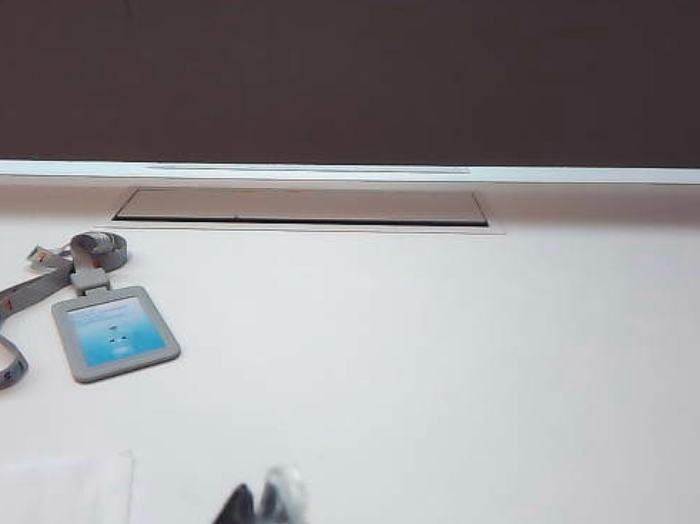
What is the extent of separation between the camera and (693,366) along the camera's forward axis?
1.434ft

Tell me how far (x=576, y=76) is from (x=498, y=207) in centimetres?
16.4

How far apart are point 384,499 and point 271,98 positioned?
0.487 metres

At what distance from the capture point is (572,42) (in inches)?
26.74

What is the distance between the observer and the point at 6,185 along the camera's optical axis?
710 mm

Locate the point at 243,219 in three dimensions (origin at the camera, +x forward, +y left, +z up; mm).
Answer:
(638, 106, 42)

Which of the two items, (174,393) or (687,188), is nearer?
(174,393)

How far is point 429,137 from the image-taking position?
0.725m

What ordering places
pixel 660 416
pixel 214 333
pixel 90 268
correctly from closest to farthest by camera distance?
1. pixel 660 416
2. pixel 214 333
3. pixel 90 268

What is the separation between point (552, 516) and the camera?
0.321 m

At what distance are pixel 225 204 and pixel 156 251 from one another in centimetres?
12.6

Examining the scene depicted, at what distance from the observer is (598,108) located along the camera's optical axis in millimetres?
715

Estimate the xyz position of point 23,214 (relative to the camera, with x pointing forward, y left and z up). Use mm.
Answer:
(638, 328, 48)

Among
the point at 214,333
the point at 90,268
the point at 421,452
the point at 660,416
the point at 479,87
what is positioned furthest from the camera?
the point at 479,87

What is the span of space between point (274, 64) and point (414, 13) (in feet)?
0.505

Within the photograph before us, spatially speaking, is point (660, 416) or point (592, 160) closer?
point (660, 416)

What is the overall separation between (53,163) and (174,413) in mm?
492

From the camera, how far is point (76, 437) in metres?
0.355

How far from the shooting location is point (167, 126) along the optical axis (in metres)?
0.711

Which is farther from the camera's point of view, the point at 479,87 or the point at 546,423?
the point at 479,87

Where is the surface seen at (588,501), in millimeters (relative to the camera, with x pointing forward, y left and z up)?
(329, -116, -118)

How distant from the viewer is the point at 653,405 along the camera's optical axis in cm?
40.0

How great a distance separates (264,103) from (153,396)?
0.403 metres
